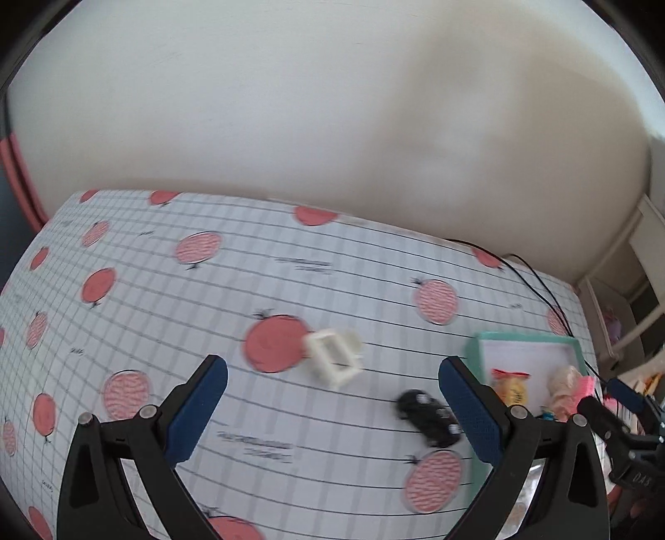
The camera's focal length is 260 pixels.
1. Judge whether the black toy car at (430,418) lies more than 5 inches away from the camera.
Yes.
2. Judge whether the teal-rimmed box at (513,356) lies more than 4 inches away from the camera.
Yes.
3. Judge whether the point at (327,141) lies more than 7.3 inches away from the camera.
Yes.
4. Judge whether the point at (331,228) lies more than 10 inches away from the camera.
Yes.
